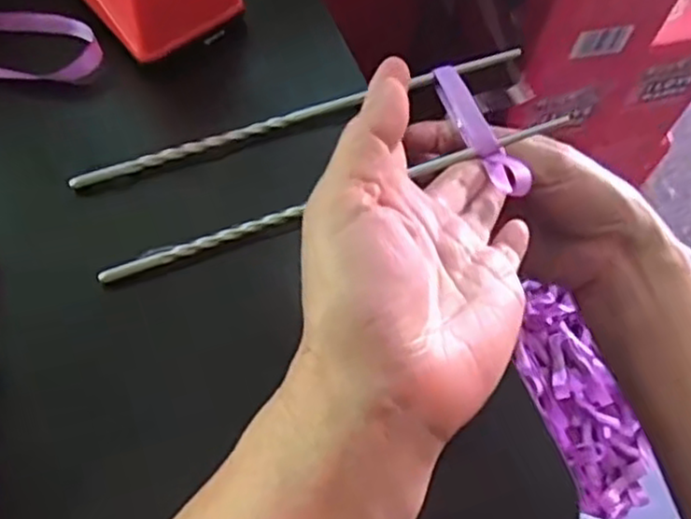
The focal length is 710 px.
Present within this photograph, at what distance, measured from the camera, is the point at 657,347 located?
359 millimetres

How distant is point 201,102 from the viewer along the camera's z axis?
391mm

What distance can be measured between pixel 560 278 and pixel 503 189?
8.7 cm

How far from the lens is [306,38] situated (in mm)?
409

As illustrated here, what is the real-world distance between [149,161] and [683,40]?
0.49m

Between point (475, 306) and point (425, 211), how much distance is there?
0.04 metres

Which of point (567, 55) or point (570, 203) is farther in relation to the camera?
point (567, 55)

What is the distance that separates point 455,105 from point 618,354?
6.20 inches

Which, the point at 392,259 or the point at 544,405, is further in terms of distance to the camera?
the point at 544,405

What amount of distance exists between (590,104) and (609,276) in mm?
309

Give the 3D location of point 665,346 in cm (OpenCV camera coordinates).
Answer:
(16.2, 4.4, 35.7)

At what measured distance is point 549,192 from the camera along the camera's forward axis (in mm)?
361

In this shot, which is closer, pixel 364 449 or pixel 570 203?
pixel 364 449

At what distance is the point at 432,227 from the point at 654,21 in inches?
15.37

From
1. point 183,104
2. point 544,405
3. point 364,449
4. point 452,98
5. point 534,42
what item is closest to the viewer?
point 364,449

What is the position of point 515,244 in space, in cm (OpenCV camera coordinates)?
(7.4, -0.7, 30.7)

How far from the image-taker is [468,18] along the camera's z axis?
0.64 m

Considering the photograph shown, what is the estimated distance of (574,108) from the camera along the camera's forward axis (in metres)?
0.63

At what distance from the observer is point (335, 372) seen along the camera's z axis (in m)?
0.21

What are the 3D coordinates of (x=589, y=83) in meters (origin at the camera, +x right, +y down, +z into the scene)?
(0.209, -0.151, 0.605)

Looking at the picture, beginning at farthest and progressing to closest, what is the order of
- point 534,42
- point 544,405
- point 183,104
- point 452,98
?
point 544,405 → point 534,42 → point 183,104 → point 452,98

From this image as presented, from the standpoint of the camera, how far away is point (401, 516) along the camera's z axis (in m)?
0.22

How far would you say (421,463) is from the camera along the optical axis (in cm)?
21.8
